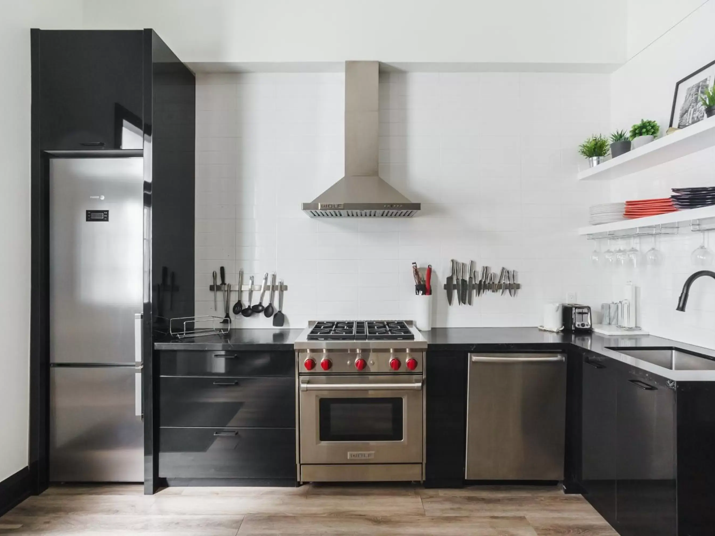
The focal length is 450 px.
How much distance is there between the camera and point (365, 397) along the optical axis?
257 centimetres

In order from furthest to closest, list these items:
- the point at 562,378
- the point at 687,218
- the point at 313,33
1. the point at 313,33
2. the point at 562,378
3. the point at 687,218

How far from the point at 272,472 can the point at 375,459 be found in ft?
1.98

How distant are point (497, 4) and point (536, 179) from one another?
121 centimetres

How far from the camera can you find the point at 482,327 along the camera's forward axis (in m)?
3.18

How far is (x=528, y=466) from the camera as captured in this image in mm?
2567

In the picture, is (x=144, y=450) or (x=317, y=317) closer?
(x=144, y=450)

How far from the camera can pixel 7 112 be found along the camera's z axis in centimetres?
251

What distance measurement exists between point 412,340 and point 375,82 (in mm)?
1742

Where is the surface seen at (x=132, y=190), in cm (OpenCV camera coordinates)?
(-133, -46, 269)

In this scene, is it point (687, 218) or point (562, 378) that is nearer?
point (687, 218)

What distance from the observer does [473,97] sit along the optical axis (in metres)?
3.19

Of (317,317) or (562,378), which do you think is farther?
(317,317)

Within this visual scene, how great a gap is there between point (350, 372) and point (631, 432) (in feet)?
4.60

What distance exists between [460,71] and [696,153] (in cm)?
156

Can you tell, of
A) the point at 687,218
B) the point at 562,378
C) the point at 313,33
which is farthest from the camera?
the point at 313,33

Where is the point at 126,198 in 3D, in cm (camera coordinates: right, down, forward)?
(-136, -41, 268)

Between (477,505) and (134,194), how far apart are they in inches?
104

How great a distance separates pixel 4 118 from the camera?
2490 millimetres

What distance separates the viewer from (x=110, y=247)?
2.69 metres

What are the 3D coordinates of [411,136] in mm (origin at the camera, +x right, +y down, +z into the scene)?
(384, -939, 3195)

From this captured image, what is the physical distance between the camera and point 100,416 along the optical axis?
2717 mm

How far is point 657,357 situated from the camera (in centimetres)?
241
